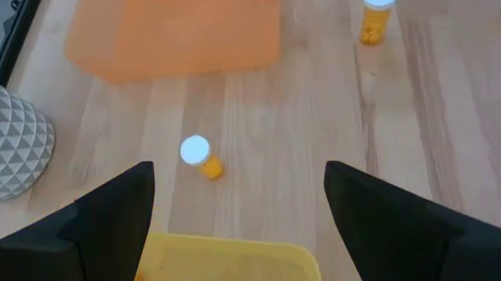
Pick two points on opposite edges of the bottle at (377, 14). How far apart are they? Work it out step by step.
Physical size ≈ 2.3 cm
Opposite edges: (364, 13), (389, 15)
Size in pixels = sqrt((389 - 364)^2 + (15 - 13)^2) = 25 px
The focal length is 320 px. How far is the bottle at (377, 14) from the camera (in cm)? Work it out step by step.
Distance = focal length * physical size / size in pixels = 320 * 2.3 / 25 = 29.4 cm
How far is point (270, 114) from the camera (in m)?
0.339
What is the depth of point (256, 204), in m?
0.304
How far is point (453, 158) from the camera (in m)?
0.271
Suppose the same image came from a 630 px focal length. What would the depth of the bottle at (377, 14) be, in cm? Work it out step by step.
Distance = focal length * physical size / size in pixels = 630 * 2.3 / 25 = 58.0 cm
